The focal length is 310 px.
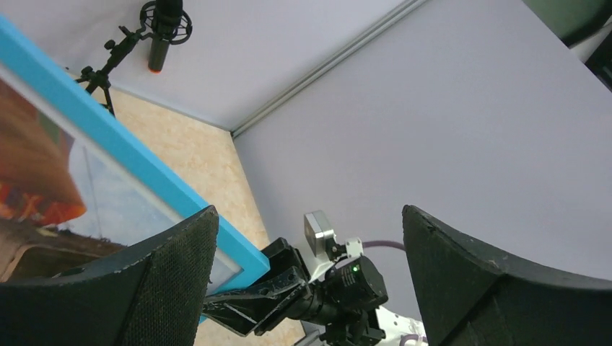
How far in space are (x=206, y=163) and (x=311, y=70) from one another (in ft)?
1.503

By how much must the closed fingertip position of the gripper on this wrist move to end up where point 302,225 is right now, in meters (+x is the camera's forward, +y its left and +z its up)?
(0.845, 0.029, -0.147)

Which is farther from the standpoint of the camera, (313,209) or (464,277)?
(313,209)

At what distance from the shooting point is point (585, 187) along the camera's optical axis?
0.697m

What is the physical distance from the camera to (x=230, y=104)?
1012 millimetres

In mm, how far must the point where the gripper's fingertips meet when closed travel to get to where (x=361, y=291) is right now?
276

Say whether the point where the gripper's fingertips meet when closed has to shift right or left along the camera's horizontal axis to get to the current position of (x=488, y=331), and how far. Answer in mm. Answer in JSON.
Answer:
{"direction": "right", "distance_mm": 45}

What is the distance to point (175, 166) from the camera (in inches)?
30.90

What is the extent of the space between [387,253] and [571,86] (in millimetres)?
612

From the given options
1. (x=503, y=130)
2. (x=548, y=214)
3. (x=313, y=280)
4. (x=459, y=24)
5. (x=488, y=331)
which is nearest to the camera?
(x=488, y=331)

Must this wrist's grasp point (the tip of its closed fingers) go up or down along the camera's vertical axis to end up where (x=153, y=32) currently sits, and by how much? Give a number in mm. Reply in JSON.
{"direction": "up", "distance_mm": 303}

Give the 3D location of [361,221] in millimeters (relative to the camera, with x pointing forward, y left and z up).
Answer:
(914, -146, -142)

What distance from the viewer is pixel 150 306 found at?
8.4cm

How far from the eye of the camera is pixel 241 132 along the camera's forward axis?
114.1 cm

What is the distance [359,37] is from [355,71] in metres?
0.108

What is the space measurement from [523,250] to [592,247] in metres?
0.127

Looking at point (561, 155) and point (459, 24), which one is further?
point (459, 24)

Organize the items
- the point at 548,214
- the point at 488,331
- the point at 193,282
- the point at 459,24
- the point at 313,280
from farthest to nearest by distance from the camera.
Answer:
the point at 459,24 → the point at 548,214 → the point at 313,280 → the point at 193,282 → the point at 488,331

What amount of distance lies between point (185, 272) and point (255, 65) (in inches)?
34.85

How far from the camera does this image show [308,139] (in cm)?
102.8

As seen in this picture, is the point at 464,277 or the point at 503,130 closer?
the point at 464,277

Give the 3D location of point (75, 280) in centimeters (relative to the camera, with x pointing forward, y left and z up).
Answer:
(6.2, 4.8, -2.2)

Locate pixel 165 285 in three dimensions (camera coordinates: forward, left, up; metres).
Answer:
(0.093, 0.044, -0.034)

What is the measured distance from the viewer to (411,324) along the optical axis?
1.666 ft

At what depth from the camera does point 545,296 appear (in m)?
0.058

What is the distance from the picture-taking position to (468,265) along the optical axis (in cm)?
8.6

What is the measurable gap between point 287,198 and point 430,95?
1.758 ft
